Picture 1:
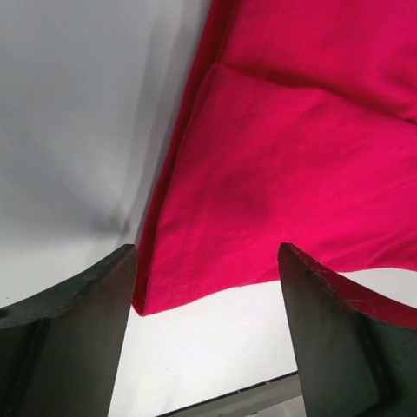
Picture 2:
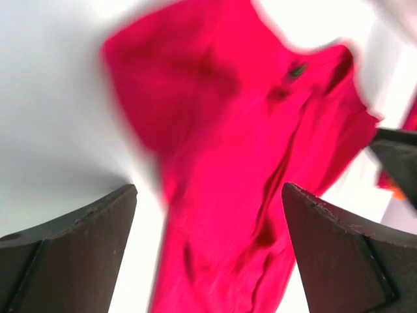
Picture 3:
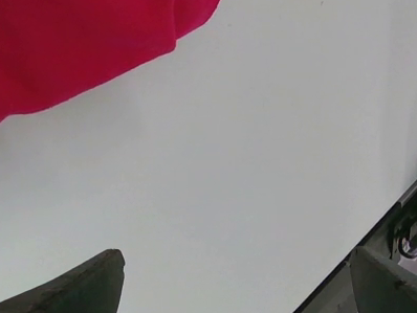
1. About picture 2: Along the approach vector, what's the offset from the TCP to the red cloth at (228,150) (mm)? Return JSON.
{"estimate_mm": 39}
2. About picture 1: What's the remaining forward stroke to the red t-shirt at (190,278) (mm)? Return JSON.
{"estimate_mm": 7}
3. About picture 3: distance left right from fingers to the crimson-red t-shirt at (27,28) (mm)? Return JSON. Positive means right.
{"right_mm": -72}
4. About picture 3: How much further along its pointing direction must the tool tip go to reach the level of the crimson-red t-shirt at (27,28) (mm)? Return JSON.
{"estimate_mm": 58}
